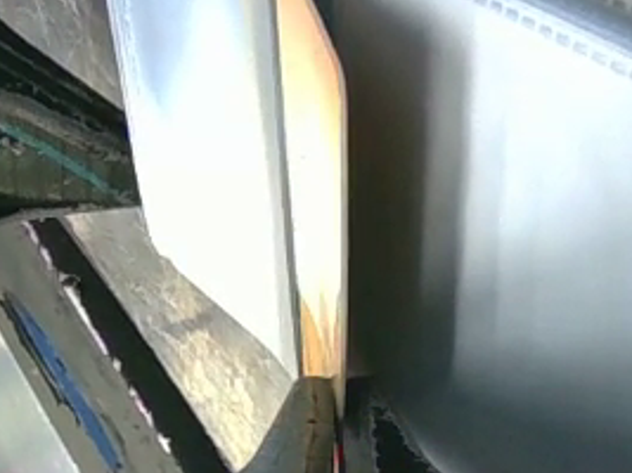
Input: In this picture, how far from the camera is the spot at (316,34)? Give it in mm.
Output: It's roughly 131 mm from the lens.
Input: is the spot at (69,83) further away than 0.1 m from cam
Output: Yes
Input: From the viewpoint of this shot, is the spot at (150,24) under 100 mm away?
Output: No
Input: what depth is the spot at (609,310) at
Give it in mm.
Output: The camera is 108 mm from the spot at (609,310).
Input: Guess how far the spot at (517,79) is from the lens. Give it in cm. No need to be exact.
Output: I'd say 11 cm.
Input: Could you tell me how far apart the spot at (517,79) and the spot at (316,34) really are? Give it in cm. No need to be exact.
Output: Around 3 cm, point to point.
